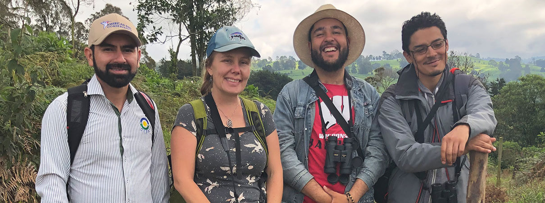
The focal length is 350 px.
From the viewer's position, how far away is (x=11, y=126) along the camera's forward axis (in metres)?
3.32

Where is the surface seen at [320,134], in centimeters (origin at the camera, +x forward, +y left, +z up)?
(301, -41, -28)

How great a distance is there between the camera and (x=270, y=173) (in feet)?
8.55

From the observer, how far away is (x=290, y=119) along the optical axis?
3092 mm

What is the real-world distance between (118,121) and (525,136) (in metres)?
37.1

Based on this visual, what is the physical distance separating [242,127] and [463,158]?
1699 mm

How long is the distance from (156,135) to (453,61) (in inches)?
1403

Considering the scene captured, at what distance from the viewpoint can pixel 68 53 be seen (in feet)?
25.6

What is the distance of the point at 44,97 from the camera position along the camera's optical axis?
171 inches

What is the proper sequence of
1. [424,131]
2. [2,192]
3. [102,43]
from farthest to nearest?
[2,192] > [424,131] > [102,43]

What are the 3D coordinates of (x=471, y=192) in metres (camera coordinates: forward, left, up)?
(2.46, -1.40, -0.64)

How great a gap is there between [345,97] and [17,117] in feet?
9.65

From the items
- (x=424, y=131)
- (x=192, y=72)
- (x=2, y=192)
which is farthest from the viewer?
(x=192, y=72)

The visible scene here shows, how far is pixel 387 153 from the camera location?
9.98 ft

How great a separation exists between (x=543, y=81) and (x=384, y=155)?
38.1 metres

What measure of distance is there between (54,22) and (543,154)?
29.9 m

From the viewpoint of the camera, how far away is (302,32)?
3.42 metres

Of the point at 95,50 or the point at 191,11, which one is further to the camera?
the point at 191,11

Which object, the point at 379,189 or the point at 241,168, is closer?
the point at 241,168

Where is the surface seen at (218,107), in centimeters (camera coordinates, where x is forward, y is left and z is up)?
(256, 40, -4)

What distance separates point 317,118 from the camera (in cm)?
305

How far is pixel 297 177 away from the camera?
2830 millimetres

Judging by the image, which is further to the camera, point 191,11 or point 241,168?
point 191,11
